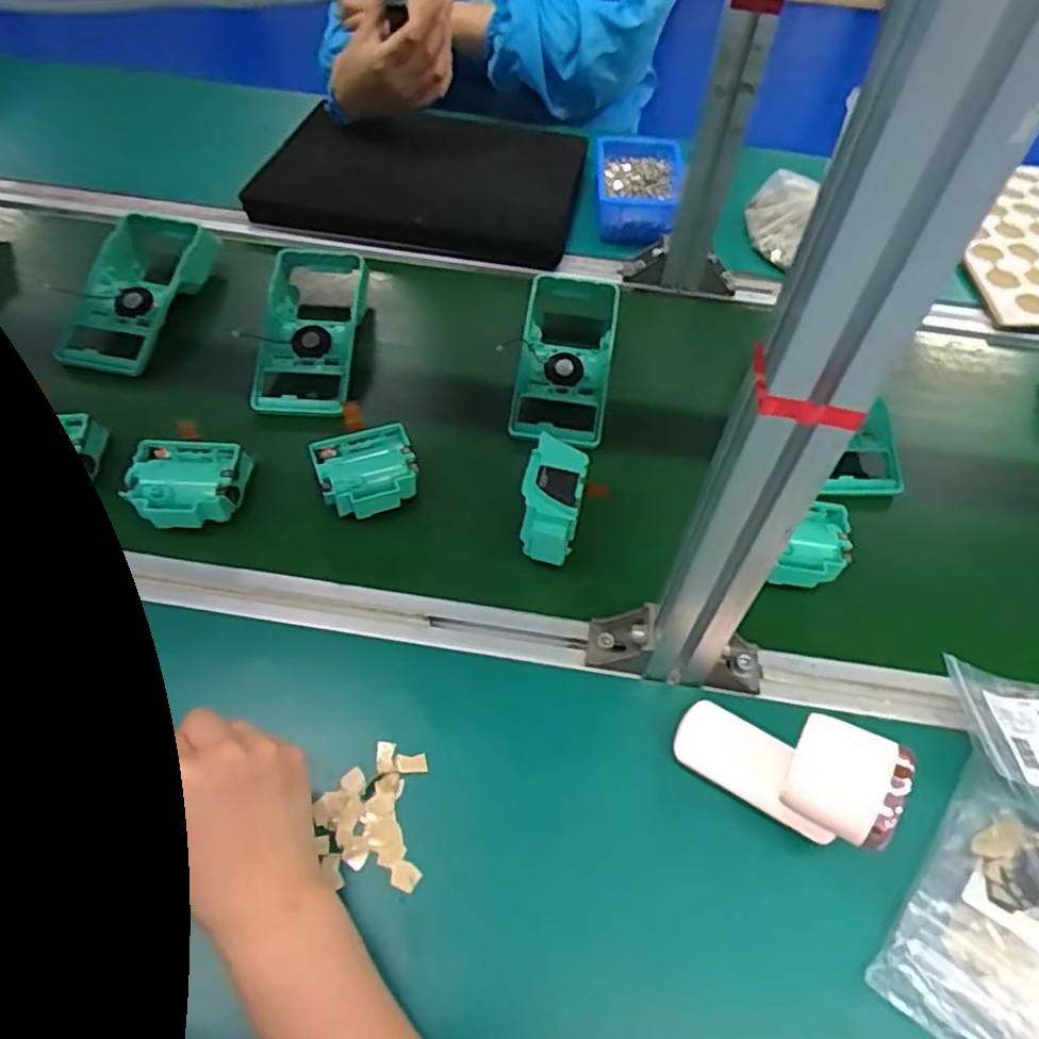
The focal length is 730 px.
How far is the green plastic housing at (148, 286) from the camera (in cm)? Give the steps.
Opposite edges: (175, 219), (103, 373)
True span ≈ 16.7 cm
Span in the image = sqrt((175 - 103)^2 + (373 - 219)^2) = 170 px
Distance from the camera = focal length * true span / span in the image = 730 * 16.7 / 170 = 71.7 cm
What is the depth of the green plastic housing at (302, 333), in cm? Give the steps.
Opposite edges: (325, 251), (297, 416)
True span ≈ 15.9 cm
Span in the image = sqrt((325 - 297)^2 + (416 - 251)^2) = 167 px
Distance from the camera = focal length * true span / span in the image = 730 * 15.9 / 167 = 69.5 cm
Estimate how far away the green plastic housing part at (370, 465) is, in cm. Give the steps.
Opposite edges: (318, 485), (416, 460)
True span ≈ 8.1 cm
Span in the image = sqrt((416 - 318)^2 + (485 - 460)^2) = 101 px
Distance from the camera = focal length * true span / span in the image = 730 * 8.1 / 101 = 58.5 cm
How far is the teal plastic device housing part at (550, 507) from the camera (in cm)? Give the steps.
Opposite edges: (563, 442), (536, 562)
True span ≈ 9.3 cm
Span in the image = sqrt((563 - 536)^2 + (562 - 442)^2) = 123 px
Distance from the camera = focal length * true span / span in the image = 730 * 9.3 / 123 = 55.2 cm
